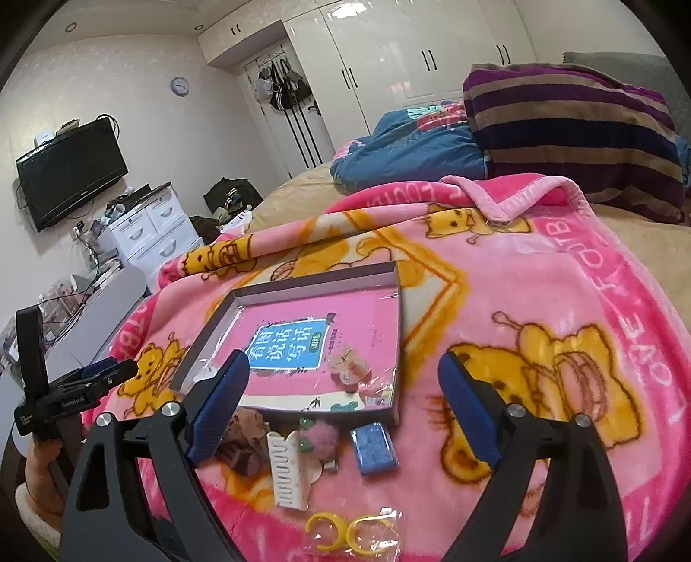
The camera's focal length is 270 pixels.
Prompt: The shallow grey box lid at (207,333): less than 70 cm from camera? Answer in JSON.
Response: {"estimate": true}

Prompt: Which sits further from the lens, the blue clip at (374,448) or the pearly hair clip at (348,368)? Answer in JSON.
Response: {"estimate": "pearly hair clip"}

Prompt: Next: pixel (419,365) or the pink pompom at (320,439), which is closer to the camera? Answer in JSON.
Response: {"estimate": "pink pompom at (320,439)"}

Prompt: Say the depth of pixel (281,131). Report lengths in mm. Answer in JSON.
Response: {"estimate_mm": 2903}

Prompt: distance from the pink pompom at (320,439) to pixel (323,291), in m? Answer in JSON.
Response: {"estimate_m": 0.254}

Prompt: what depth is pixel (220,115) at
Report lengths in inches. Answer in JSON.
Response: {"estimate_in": 87.0}

